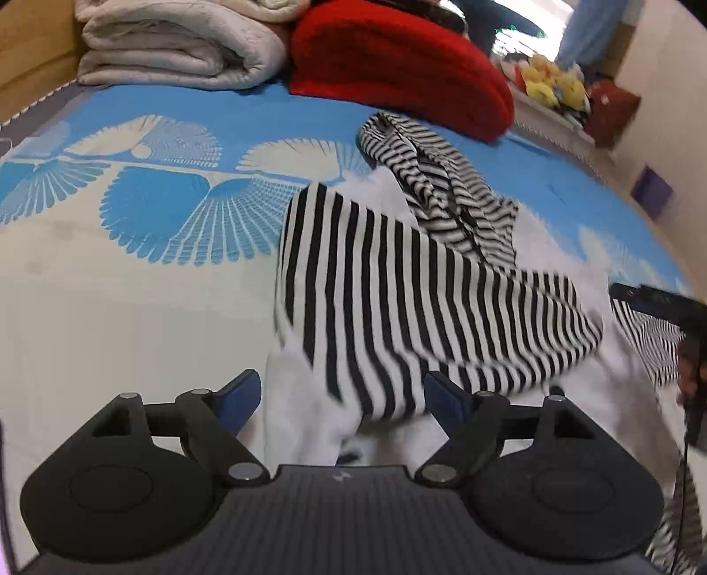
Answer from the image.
depth from camera for the surface at x=565, y=198
A rough figure will do.
Answer: approximately 68 cm
Q: distance between the surface at x=590, y=166 and the surface at x=203, y=362? A rough figure will do.
Answer: approximately 178 cm
Tell me: the surface at x=590, y=166 or the surface at x=216, y=296, which is nearer the camera?
Answer: the surface at x=216, y=296
depth from camera for the surface at x=599, y=416
A rough figure will do.
Answer: approximately 25 cm
